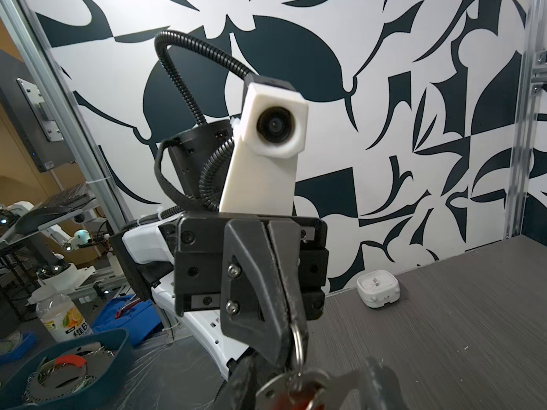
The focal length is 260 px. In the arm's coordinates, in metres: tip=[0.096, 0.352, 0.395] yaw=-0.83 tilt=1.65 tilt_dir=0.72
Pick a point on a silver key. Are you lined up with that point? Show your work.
Silver key: pixel (272, 392)
Going straight down, the gripper lands: below the image
Offset right in the image: about -0.016 m
Offset up in the image: about 0.003 m
Image right, in the arm's axes = (cos(yaw), sin(yaw)) = (cos(-0.83), sin(-0.83)) = (0.675, -0.738)
Image up, in the arm's axes = (-sin(yaw), cos(yaw)) = (0.738, 0.675)
Move = offset right * image right + offset up * image up = -0.016 * (0.675, -0.738) + 0.003 * (0.738, 0.675) = (-0.009, 0.014) m
Target = tip + move = (0.096, 0.352) + (-0.009, 0.014) = (0.087, 0.366) m
Distance to move = sqrt((-0.009)^2 + 0.014^2) = 0.017 m
Lined up (within 0.02 m)? 0.017 < 0.02, so yes
